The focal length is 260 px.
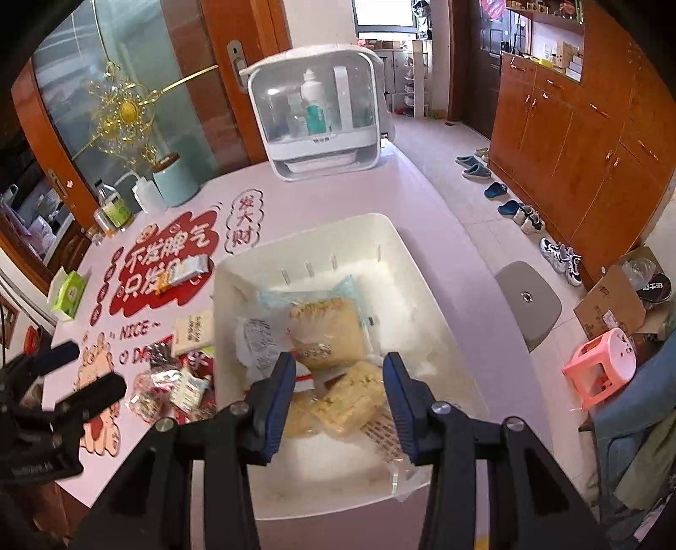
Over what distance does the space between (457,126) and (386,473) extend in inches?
126.49

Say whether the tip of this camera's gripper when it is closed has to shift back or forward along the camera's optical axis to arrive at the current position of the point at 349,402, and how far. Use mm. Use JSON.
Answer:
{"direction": "forward", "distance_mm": 109}

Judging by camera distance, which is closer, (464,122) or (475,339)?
(475,339)

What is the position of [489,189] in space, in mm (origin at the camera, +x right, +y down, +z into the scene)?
(1101, -741, 1541)

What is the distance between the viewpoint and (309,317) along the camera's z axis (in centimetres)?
31.8

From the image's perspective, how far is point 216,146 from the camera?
0.617 meters

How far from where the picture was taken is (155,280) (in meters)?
0.452

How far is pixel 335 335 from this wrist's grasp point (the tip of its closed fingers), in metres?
0.180

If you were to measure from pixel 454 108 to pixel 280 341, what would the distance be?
3.315 metres

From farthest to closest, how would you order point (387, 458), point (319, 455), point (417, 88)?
point (417, 88) > point (319, 455) > point (387, 458)

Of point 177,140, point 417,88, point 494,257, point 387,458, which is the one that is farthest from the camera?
point 417,88

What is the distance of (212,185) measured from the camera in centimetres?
62.8

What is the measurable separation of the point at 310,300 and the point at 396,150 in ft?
1.621

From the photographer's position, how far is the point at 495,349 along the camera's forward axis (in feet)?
0.973

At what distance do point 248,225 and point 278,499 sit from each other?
47.9cm

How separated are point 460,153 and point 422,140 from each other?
39.0 centimetres

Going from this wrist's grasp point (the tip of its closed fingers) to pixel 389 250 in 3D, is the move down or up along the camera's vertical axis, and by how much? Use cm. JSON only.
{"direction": "up", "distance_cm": 9.4}

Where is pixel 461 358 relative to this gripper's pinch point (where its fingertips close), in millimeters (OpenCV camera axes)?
(113, 26, 85)

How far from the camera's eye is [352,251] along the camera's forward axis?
1.226 ft

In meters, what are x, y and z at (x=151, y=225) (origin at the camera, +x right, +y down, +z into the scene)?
(-0.533, -0.187, 0.577)

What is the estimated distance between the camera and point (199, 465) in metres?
0.252

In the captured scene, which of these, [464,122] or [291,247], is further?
[464,122]

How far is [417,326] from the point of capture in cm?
32.0

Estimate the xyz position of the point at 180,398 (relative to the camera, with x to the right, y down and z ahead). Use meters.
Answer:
(-0.224, 0.152, 0.294)

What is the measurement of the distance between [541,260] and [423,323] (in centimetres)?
144.8

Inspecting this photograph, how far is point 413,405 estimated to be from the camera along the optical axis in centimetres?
8.0

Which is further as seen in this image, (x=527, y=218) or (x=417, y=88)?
(x=417, y=88)
